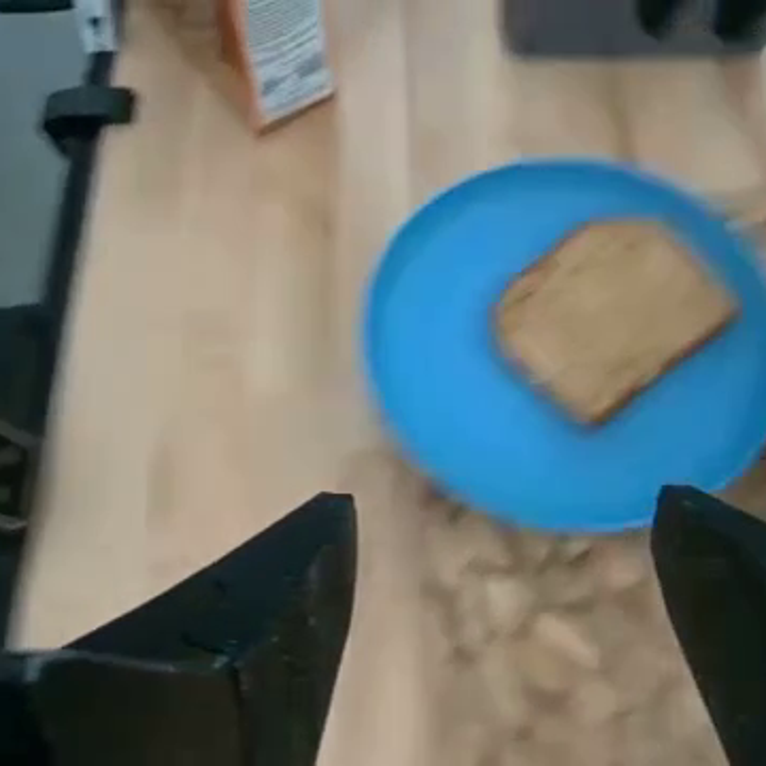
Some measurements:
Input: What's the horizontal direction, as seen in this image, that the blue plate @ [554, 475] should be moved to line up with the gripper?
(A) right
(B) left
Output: (B) left
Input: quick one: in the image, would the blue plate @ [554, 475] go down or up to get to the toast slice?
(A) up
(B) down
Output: (A) up
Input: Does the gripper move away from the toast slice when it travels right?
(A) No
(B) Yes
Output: (A) No
